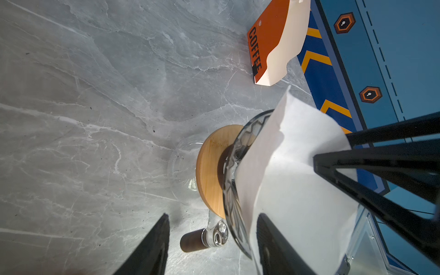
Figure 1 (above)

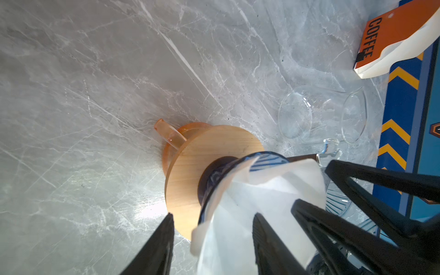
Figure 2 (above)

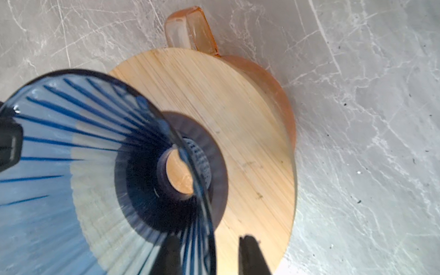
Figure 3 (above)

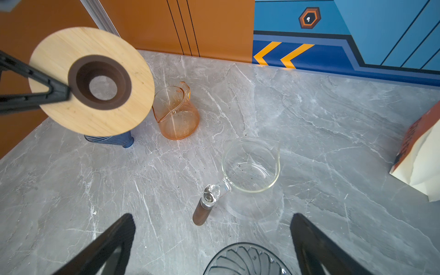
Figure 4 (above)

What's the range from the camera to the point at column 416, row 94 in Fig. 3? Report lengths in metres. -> 0.20 m.
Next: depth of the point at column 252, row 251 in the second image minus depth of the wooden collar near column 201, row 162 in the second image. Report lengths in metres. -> -0.03 m.
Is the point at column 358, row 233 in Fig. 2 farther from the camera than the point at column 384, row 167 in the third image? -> No.
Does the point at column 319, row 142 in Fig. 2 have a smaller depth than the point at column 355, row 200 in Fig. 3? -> No.
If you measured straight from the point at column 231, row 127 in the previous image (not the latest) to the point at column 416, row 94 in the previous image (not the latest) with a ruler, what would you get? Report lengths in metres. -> 0.14 m.
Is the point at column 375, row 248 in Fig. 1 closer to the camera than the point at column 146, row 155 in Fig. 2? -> No.
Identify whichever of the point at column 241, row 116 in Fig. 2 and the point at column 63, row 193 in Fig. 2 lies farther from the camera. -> The point at column 241, row 116 in Fig. 2.
